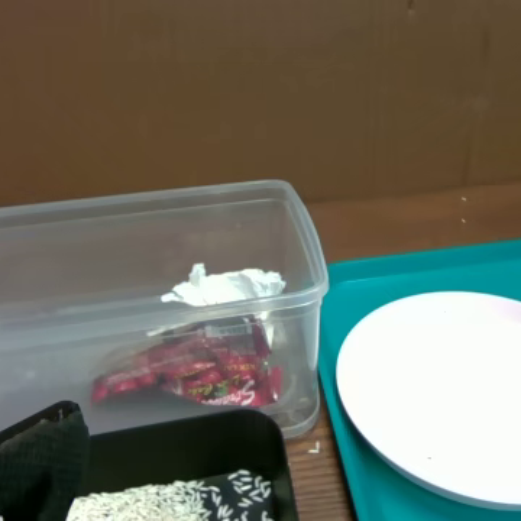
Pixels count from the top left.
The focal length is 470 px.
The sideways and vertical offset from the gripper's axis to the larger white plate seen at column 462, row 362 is 10.7 centimeters to the right and 14.2 centimeters down.
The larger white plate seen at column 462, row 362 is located 26.8 centimeters from the end effector's fingertips.
